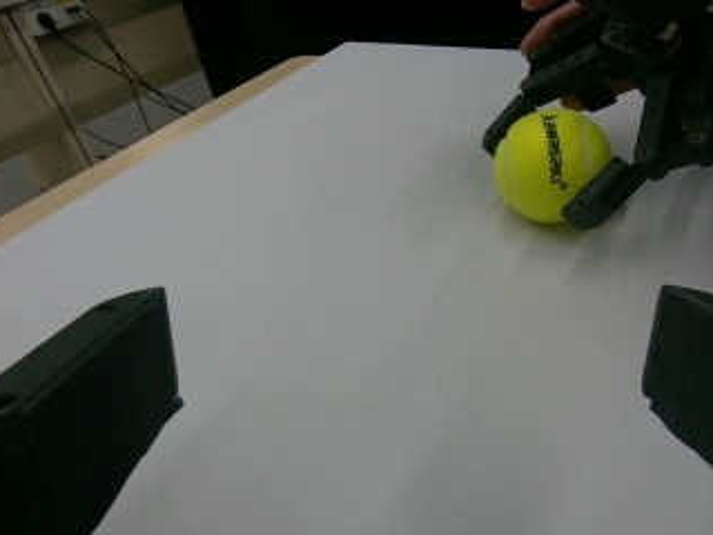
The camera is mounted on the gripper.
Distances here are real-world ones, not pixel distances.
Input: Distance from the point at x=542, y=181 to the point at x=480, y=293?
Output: 73 mm
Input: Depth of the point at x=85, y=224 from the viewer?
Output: 389 mm
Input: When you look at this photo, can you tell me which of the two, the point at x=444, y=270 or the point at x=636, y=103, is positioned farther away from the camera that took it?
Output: The point at x=636, y=103
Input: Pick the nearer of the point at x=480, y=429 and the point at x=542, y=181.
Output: The point at x=480, y=429
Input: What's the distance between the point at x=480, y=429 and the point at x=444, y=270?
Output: 107 mm
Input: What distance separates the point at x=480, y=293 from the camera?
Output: 272 mm
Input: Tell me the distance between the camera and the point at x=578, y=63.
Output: 286 mm
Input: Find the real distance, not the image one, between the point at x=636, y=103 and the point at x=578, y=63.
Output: 196 mm
